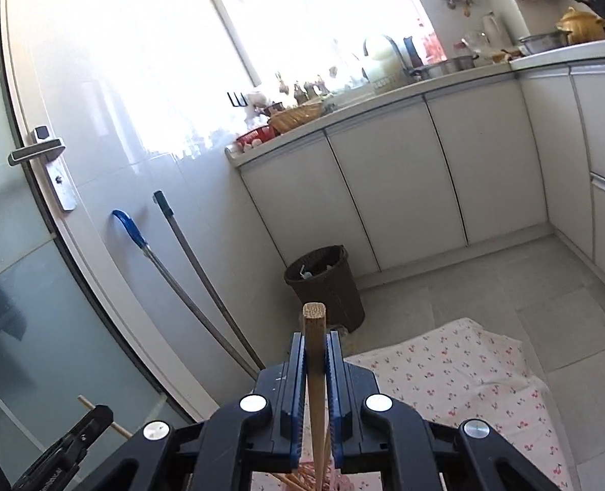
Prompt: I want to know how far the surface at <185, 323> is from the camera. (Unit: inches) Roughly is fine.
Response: ~30in

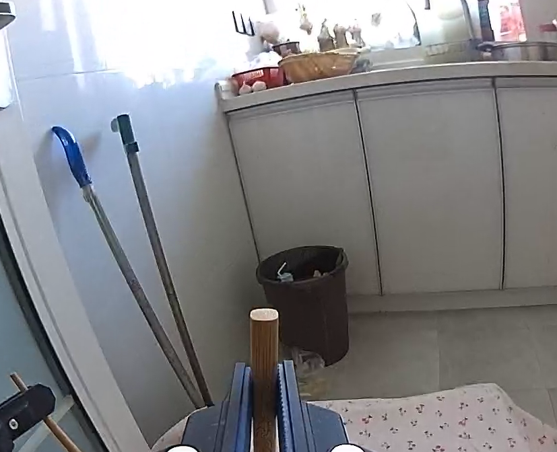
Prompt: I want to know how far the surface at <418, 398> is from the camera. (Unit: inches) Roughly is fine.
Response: ~24in

